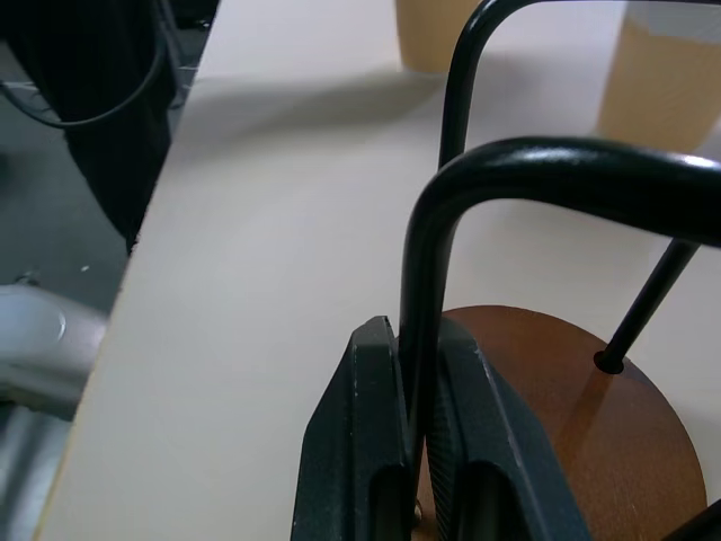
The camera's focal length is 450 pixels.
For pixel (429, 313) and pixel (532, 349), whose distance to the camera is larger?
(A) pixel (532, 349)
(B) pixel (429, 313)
(A)
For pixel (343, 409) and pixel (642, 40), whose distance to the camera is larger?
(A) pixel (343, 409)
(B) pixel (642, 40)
(B)
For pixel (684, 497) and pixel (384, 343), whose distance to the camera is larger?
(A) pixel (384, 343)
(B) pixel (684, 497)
(B)
